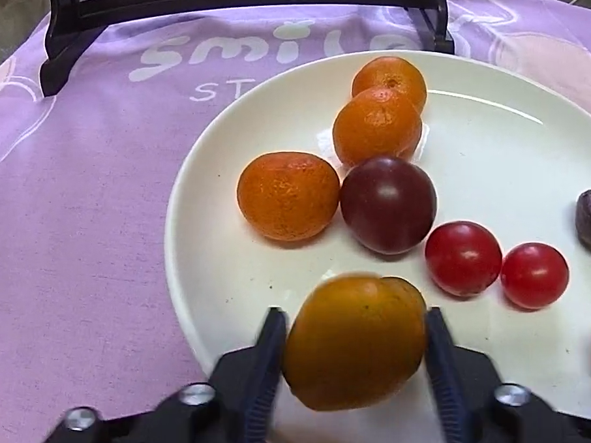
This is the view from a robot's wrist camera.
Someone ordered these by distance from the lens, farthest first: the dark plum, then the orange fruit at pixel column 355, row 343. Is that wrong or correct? correct
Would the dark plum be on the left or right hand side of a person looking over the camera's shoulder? right
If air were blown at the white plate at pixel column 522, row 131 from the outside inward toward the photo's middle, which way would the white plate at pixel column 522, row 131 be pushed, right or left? left
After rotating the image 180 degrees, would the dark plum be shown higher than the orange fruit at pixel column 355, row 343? no
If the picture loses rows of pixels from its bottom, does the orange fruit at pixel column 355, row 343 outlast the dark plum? no
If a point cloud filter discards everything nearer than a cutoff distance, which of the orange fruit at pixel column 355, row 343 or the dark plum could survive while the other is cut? the dark plum
